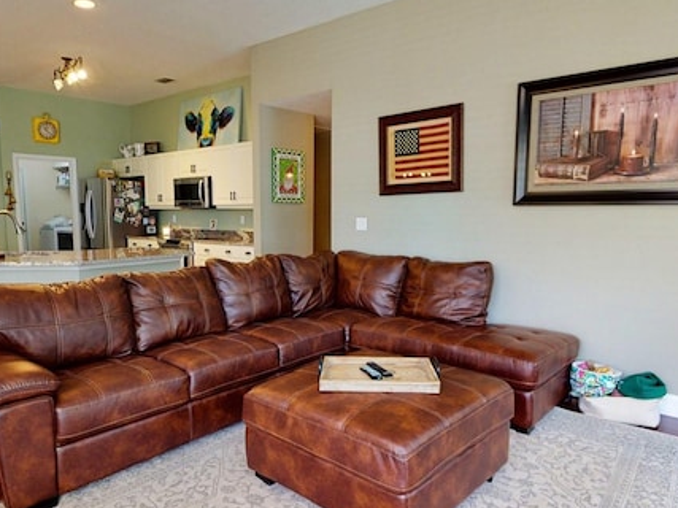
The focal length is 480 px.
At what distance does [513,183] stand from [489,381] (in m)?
1.79

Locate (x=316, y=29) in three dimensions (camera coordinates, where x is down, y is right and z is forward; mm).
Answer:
(-2097, -217, 4566)

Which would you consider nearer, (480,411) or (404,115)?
(480,411)

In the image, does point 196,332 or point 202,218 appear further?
point 202,218

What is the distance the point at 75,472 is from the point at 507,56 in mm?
3644

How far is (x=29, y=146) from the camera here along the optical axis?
666 cm

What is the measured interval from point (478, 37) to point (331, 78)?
1.40 metres

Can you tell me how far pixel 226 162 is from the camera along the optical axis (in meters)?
5.96

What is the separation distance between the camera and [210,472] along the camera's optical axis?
7.38ft

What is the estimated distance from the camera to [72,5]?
3.91 meters

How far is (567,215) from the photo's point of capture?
3.34 meters

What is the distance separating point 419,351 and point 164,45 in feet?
13.2

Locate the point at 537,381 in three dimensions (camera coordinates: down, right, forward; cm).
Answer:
(70, 108, 266)

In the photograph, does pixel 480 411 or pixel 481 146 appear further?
pixel 481 146

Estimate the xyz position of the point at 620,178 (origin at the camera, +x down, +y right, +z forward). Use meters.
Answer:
(-0.47, 1.75, 3.11)

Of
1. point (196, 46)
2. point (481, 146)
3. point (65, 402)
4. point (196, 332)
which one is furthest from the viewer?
point (196, 46)

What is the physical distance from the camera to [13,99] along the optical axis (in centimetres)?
648

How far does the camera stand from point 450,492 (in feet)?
6.13

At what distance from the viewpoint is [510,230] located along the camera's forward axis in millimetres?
3604

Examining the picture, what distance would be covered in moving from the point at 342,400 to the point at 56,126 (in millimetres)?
6895

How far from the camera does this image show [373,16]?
4.18 m

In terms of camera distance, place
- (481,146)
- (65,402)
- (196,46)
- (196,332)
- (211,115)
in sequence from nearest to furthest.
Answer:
(65,402) → (196,332) → (481,146) → (196,46) → (211,115)

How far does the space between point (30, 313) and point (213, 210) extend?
15.0ft
